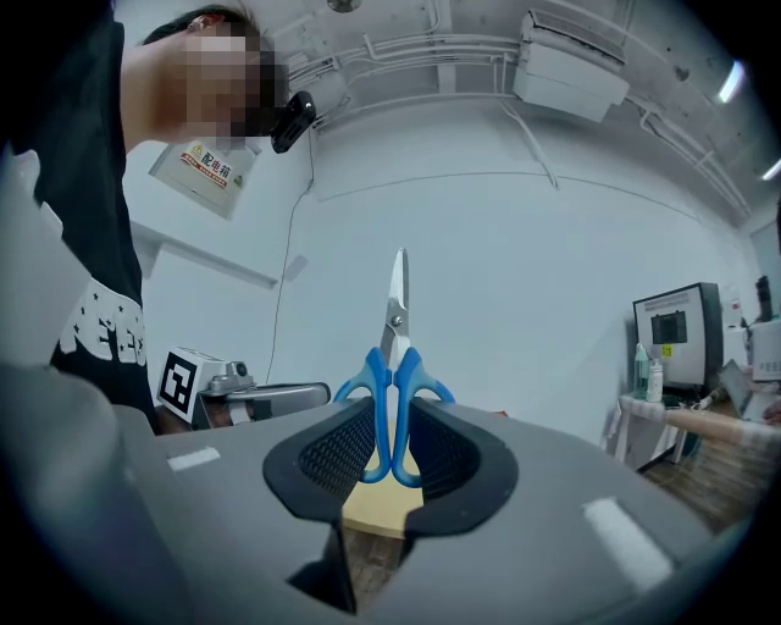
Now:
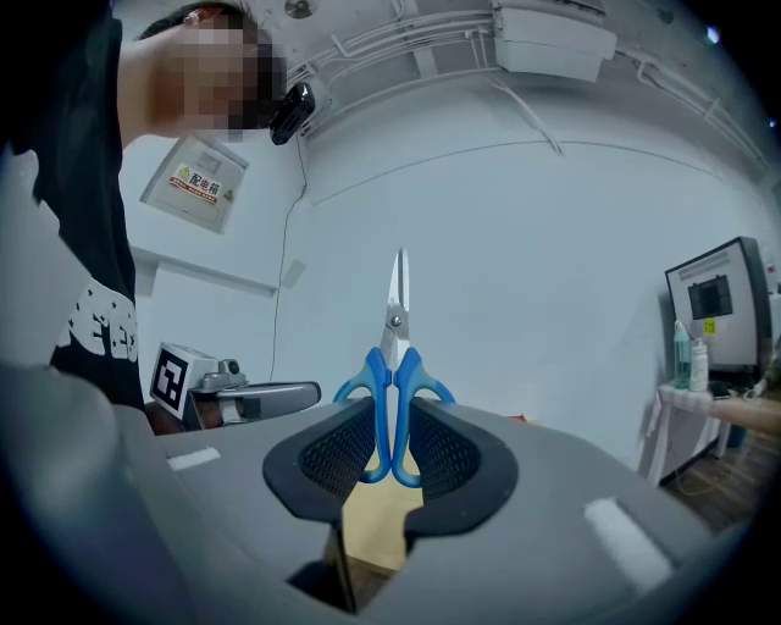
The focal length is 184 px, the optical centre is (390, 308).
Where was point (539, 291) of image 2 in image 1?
[524, 307]
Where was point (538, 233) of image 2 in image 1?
[528, 258]
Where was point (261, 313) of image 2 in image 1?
[261, 304]
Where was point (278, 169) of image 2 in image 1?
[289, 158]
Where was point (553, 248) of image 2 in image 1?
[539, 272]
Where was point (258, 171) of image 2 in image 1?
[269, 159]
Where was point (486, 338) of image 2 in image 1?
[476, 344]
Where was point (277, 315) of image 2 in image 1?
[276, 307]
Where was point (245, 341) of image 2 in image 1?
[245, 331]
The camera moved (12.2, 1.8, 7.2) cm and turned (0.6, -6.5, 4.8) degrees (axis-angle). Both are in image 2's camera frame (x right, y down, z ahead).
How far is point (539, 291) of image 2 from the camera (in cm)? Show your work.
In image 1: (524, 307)
Lens distortion: too large to triangulate
Estimated depth ≈ 63.8 cm
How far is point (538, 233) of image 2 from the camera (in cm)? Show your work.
In image 1: (528, 258)
Lens distortion: too large to triangulate
Estimated depth ≈ 66.8 cm
